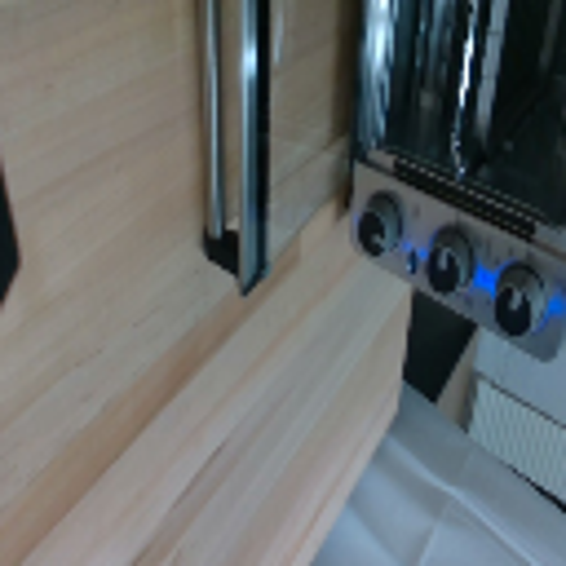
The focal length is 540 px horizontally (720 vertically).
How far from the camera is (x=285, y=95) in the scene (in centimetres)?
41.5

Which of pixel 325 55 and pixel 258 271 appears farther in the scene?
pixel 325 55

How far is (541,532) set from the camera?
2.691 feet

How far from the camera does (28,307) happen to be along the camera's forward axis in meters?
0.280

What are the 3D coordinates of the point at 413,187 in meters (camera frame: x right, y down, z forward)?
(0.111, -0.060, 0.470)

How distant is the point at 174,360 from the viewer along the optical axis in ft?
1.262

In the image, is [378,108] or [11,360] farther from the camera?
[378,108]

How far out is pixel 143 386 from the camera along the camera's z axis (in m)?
0.365

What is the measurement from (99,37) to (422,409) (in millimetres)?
784

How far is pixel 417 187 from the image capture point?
0.468 metres

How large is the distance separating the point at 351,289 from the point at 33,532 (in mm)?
384

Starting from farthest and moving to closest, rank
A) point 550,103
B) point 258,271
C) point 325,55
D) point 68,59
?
point 550,103
point 325,55
point 258,271
point 68,59

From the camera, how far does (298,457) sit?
61.0cm

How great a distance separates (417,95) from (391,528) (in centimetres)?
48.8

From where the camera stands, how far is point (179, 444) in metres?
0.416

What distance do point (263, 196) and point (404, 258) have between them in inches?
7.53

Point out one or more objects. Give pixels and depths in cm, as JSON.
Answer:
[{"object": "handle", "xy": [249, 143], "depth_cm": 32.1}, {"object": "oven", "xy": [466, 99], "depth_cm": 43.3}]

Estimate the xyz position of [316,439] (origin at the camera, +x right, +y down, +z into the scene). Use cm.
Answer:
(3.8, 13.9, 64.1)
